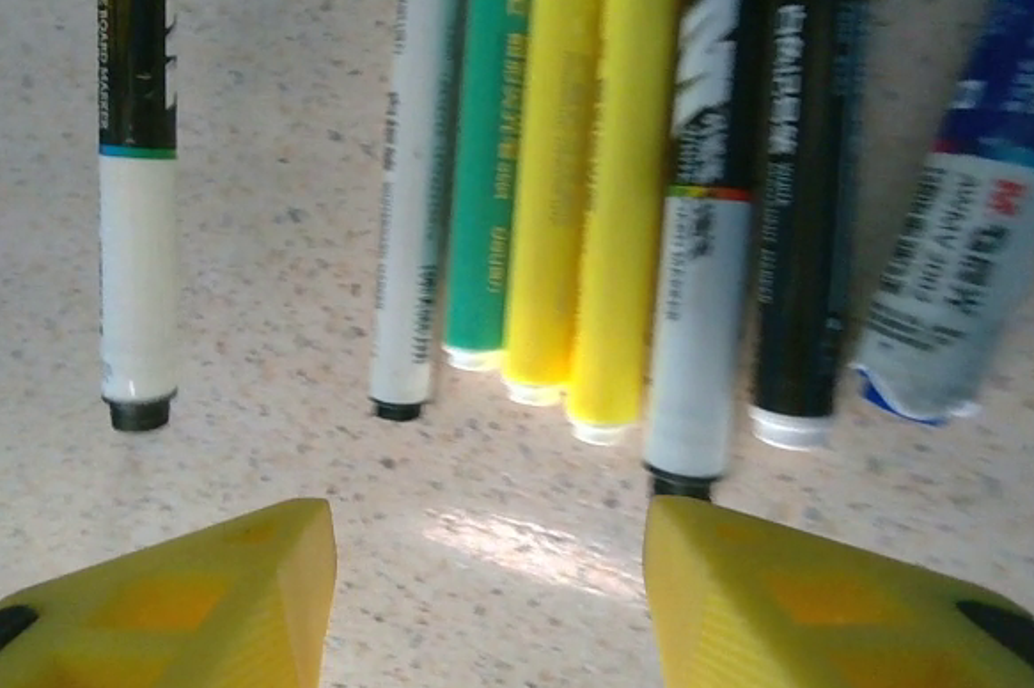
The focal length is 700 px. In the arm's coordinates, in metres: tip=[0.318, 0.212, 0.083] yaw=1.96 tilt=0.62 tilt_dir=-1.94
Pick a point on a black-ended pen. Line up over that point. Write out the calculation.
Black-ended pen: pixel (141, 270)
Going straight down, the gripper lands at: (618, 426)
Gap right in the image ≈ -0.094 m
Gap up in the image ≈ 0.033 m
Image right, in the arm's axes = (cos(yaw), sin(yaw)) = (cos(1.96), sin(1.96)) = (-0.379, 0.925)
Image up, in the arm's axes = (-sin(yaw), cos(yaw)) = (-0.925, -0.379)
Move = gap right × image right + gap up × image up = -0.094 × (-0.379, 0.925) + 0.033 × (-0.925, -0.379) = (0.005, -0.099) m
New position = tip + move = (0.318, 0.212) + (0.005, -0.099) = (0.323, 0.113) m
Distance to move = √(0.005² + (-0.099)²) = 0.099 m
Lined up before moving (within 0.02 m)? 0.099 ≥ 0.02, so no
